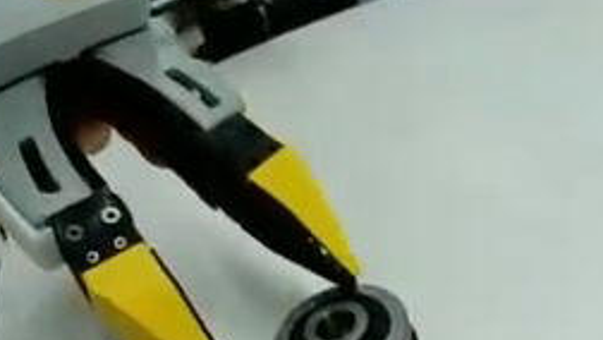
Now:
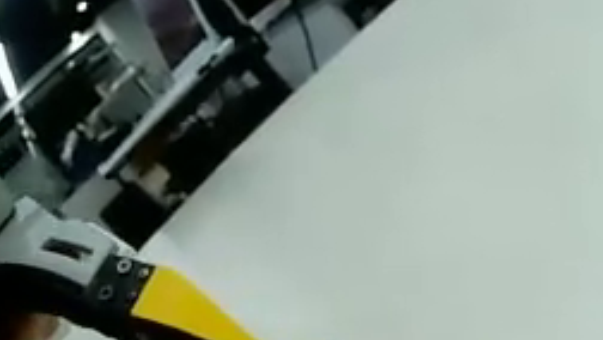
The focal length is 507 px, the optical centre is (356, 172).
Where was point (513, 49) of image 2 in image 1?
[593, 50]
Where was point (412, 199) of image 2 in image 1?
[447, 143]
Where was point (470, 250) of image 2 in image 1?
[489, 210]
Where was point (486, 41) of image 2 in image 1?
[569, 33]
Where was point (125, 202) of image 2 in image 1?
hidden
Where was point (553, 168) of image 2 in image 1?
[596, 171]
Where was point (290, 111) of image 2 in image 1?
[353, 20]
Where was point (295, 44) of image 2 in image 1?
out of view
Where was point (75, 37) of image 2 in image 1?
out of view
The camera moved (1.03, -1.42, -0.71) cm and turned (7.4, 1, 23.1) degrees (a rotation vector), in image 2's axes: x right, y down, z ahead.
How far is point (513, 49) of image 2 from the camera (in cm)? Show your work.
Same point in image 1: (593, 50)
Lens distortion: too large to triangulate
Estimated depth ≈ 36.4 cm
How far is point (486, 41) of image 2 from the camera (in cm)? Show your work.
Same point in image 1: (569, 33)
Lens distortion: too large to triangulate
Estimated depth ≈ 40.9 cm
